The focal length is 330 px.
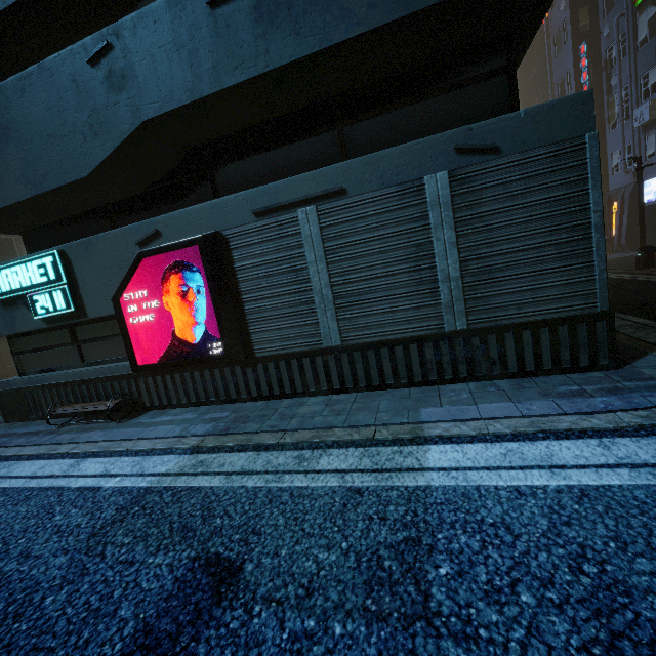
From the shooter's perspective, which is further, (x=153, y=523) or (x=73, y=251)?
(x=73, y=251)

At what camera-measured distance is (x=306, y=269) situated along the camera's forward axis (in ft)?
16.9

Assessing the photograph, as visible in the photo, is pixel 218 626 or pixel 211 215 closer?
pixel 218 626

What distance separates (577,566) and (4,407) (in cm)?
1069

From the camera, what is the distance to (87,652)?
6.58 ft

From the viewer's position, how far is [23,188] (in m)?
6.34

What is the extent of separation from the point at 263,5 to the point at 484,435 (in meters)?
6.37

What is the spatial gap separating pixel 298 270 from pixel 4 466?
222 inches

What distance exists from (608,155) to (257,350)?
27.4m

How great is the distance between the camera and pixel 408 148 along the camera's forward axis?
4520 millimetres

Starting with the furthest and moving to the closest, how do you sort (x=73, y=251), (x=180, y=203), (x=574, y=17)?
(x=574, y=17), (x=180, y=203), (x=73, y=251)

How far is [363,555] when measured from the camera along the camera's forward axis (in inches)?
91.3

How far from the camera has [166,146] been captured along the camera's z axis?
625cm

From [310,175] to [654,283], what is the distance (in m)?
11.0

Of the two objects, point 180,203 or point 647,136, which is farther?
point 647,136

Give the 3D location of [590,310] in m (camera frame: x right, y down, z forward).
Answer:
(3.44, -0.23, 4.29)

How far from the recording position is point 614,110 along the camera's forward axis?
2016cm

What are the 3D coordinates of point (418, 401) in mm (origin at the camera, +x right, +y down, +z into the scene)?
(1262, 1019, 4562)

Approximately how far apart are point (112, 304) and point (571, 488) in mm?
7350

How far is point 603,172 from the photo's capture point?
70.9 ft

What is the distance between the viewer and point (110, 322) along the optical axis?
6887 mm

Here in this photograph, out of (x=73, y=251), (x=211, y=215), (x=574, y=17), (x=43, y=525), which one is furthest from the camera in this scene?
(x=574, y=17)

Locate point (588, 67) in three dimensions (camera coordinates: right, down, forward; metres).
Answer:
(16.60, -16.60, 20.88)
